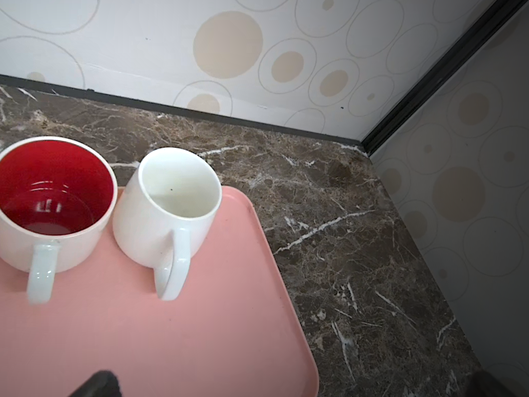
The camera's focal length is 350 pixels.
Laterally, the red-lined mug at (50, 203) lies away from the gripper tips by 0.215 metres to the left.
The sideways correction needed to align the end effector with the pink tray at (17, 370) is 0.204 metres to the left.
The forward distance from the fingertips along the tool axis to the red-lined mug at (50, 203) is 0.218 metres.
